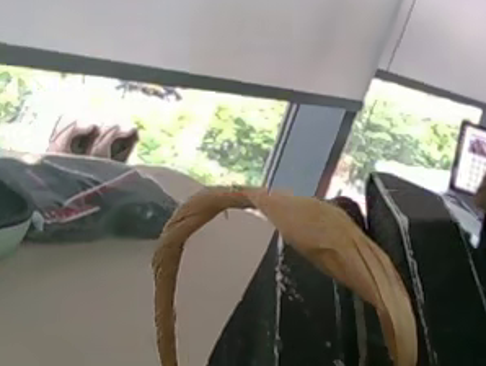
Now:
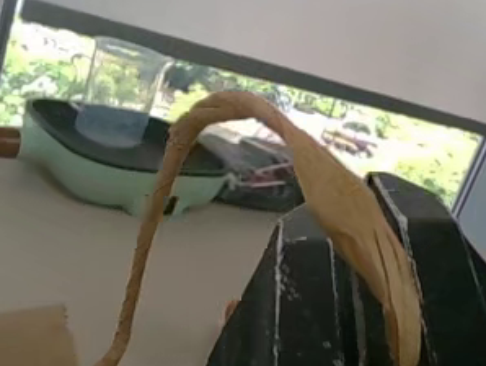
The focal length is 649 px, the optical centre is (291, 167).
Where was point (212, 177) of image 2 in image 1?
[17, 224]
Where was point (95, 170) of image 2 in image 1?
out of view
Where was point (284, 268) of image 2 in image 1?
on the gripper
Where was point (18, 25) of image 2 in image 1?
out of view
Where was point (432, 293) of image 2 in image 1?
on the gripper
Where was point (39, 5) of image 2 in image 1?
out of view
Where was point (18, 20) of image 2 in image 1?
out of view
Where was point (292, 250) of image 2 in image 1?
on the gripper
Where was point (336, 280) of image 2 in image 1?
on the gripper
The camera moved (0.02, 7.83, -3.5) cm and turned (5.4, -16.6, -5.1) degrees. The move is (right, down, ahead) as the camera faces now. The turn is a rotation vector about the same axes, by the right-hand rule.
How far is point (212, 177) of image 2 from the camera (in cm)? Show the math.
Match in image 1: (17, 224)
Lens distortion: small
Without the rotation = (17, 224) rotated by (-5.4, 16.6, 5.1) degrees = (211, 265)
Shift in y = 265 − 177 = 88 px
Pixels from centre = 265 − 167 = 98 px
Depth = (focal length × move down − pixels from centre × move ahead) / shift = (649 × 7.83 − 98 × (-3.5)) / 88 = (5081.67 − (-343)) / 88 = 5424.67 / 88 = 61.6 cm
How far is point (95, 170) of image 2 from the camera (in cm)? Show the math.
Match in image 1: out of view, so can't triangulate
Estimated depth ≈ 54.9 cm
